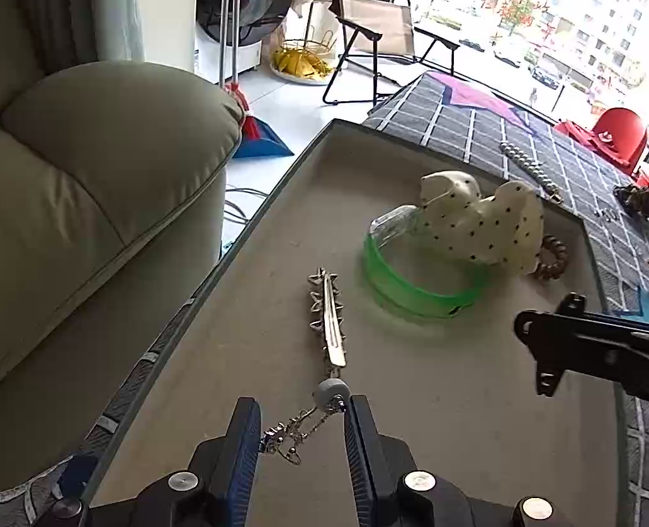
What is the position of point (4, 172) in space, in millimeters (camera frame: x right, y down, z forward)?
(-389, -128, 351)

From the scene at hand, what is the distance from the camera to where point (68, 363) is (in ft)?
1.236

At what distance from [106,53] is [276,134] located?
0.748 m

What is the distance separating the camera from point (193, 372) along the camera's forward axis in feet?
0.496

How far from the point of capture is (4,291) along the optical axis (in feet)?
0.942

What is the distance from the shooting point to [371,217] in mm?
248

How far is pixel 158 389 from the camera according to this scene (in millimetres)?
129

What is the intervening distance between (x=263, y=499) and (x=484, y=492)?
97mm

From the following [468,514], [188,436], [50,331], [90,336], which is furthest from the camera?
[90,336]

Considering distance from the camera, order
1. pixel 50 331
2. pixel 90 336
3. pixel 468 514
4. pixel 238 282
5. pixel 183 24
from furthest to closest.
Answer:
1. pixel 183 24
2. pixel 90 336
3. pixel 50 331
4. pixel 238 282
5. pixel 468 514

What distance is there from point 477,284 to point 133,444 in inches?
7.57

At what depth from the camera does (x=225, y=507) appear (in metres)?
0.065

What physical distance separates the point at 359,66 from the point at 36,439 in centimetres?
154.0

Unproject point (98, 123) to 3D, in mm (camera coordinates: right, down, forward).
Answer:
(-273, -181, 400)

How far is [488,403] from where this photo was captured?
17.2 cm

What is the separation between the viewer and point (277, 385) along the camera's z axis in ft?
0.523

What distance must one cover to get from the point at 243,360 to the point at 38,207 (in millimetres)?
325

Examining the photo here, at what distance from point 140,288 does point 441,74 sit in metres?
0.542

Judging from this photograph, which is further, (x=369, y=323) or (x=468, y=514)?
(x=369, y=323)

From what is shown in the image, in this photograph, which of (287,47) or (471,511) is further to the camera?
(287,47)

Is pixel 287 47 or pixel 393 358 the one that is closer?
pixel 393 358

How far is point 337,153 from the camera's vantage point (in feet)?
0.899

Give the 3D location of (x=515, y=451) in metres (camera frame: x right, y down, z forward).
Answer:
(0.094, 0.087, 0.156)
